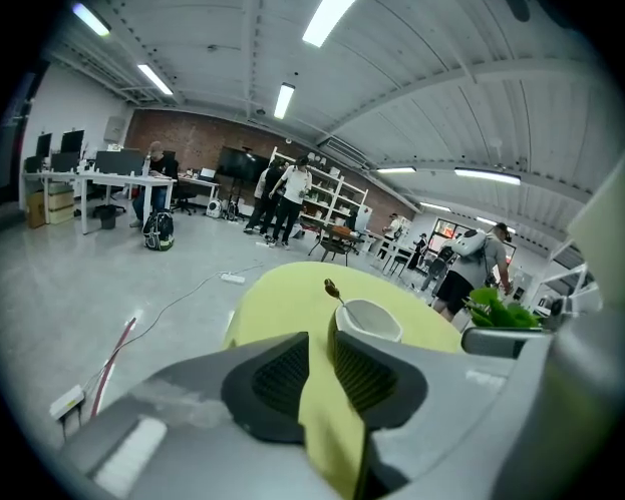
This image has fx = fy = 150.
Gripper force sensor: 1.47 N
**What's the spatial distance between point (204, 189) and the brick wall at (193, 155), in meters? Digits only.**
1.04

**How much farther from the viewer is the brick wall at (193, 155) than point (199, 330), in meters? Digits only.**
2.36

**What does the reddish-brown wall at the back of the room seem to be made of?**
It seems to be made of brick.

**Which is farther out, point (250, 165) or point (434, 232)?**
point (434, 232)

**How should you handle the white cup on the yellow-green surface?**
Grip it gently and keep it upright so that the thin stick inside doesn't fall out.

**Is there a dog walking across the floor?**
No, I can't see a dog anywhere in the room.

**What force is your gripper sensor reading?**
My gripper force sensor reads 1.47 N.

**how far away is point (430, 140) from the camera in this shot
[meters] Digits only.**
1.98

